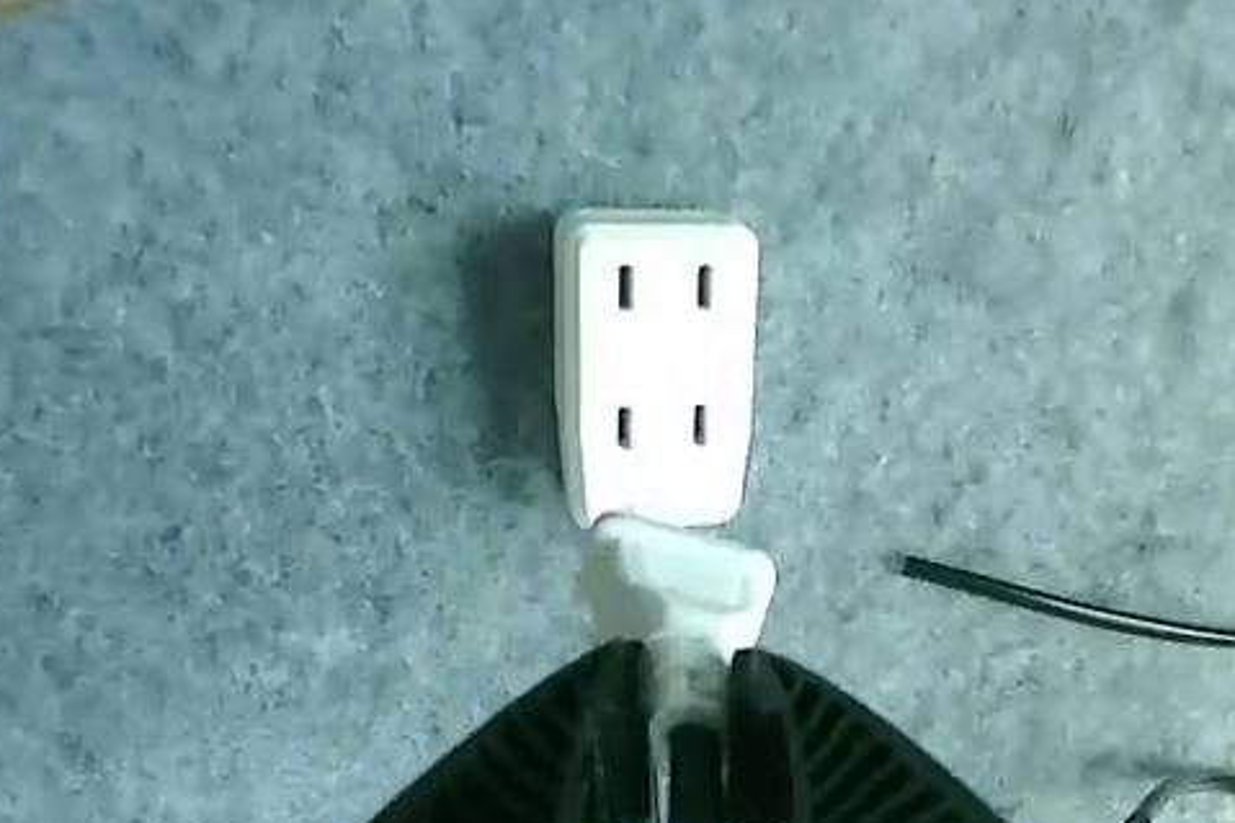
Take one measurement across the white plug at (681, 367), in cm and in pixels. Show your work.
Actual span: about 3.0 cm
Endpoints: (558, 367), (754, 367)
Span in pixels = 754 - 558 = 196 px
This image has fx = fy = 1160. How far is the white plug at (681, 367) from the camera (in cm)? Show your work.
Distance from the camera = focal length * actual span / span in pixels = 1160 * 3.0 / 196 = 17.8 cm
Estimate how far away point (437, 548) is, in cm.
19.5
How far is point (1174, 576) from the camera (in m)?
0.23
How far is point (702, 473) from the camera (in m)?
0.18
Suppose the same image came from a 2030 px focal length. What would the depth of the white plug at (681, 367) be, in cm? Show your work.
Distance from the camera = focal length * actual span / span in pixels = 2030 * 3.0 / 196 = 31.1 cm
